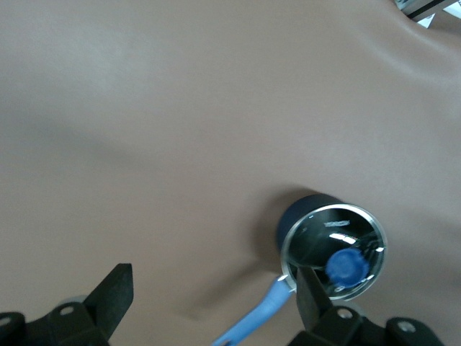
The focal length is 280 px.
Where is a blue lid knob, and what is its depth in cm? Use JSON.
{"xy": [348, 267], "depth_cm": 40.7}
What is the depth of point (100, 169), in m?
0.49
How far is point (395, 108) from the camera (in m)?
0.50
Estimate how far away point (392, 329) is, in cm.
9.5
